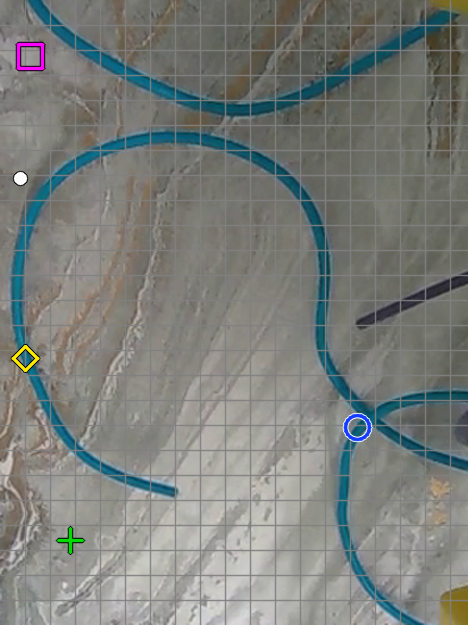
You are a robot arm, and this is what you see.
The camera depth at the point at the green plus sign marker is 15.0cm.
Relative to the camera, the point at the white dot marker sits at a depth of 12.3cm.
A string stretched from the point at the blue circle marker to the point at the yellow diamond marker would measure 6.7cm.
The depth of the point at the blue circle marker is 13.4cm.
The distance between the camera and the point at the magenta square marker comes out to 11.6cm.
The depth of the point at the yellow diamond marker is 13.6cm.
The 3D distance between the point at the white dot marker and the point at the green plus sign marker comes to 8.0cm.
